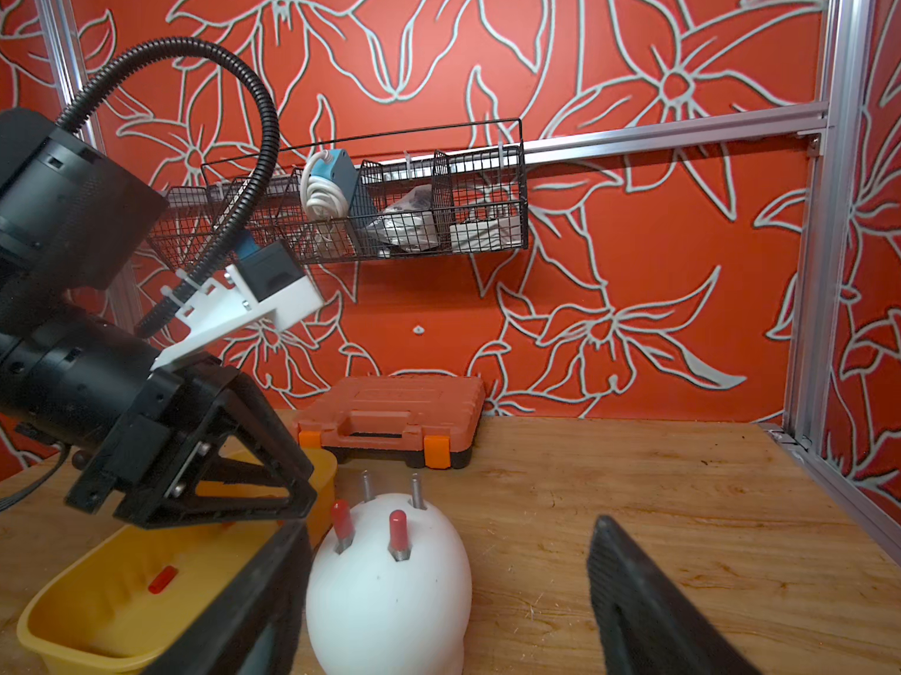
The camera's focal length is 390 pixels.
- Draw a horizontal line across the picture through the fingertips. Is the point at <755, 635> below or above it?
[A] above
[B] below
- B
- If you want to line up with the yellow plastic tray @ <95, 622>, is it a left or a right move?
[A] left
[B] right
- A
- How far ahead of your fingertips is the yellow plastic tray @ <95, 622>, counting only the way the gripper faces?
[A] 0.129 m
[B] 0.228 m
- A
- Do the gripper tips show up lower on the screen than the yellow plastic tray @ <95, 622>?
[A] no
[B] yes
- A
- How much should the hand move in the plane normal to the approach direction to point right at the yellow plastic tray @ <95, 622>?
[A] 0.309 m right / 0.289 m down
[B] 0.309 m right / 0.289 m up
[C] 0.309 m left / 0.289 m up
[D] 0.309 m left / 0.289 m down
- D
